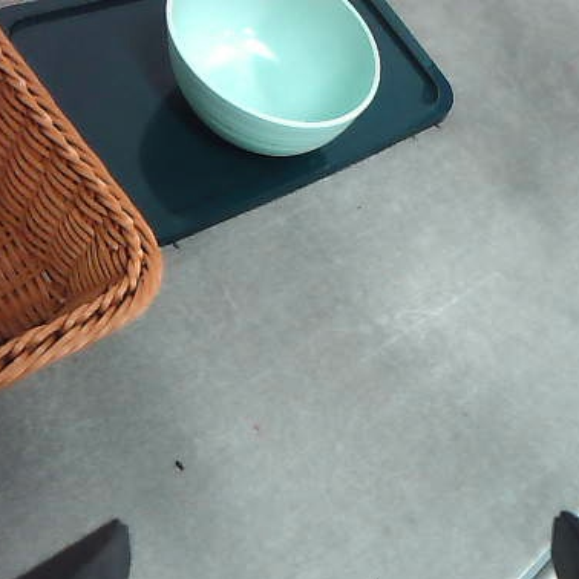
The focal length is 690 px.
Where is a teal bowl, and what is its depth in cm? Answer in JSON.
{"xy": [279, 75], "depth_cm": 44.3}
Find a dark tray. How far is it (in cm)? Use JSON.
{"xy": [98, 52], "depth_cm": 40.7}
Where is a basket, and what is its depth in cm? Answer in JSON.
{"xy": [37, 259], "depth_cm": 33.7}
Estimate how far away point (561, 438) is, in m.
0.42
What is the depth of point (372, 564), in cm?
35.1
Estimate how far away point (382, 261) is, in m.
0.42
